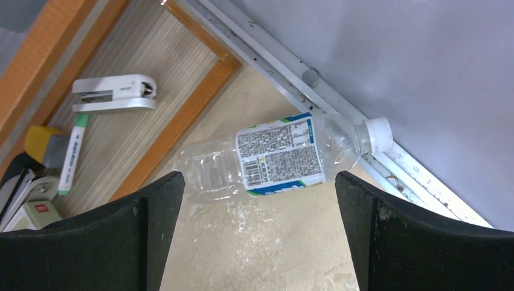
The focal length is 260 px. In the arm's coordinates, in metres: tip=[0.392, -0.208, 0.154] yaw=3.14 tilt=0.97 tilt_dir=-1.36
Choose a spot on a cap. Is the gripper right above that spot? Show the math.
Cap: at (379, 127)
Going straight down, the gripper lands at: (286, 171)
Gap right in the image ≈ 0.078 m
Gap up in the image ≈ 0.038 m
Image right, in the arm's axes = (cos(yaw), sin(yaw)) = (cos(3.14), sin(3.14)) = (-1.000, 0.002)
Image up, in the arm's axes = (-sin(yaw), cos(yaw)) = (-0.002, -1.000)
Move = gap right * image right + gap up * image up = 0.078 * (-1.000, 0.002) + 0.038 * (-0.002, -1.000) = (-0.078, -0.038) m
Target = tip + move = (0.392, -0.208) + (-0.078, -0.038) = (0.314, -0.246) m
Distance to move = sqrt((-0.078)^2 + (-0.038)^2) = 0.087 m
Lined up (within 0.02 m)? 0.087 >= 0.02, so no
